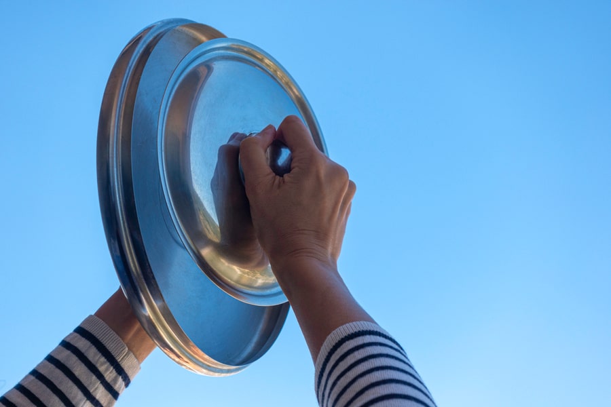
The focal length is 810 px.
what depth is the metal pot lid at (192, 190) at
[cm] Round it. 62 cm.
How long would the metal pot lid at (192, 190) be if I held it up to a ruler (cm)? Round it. 27 cm.
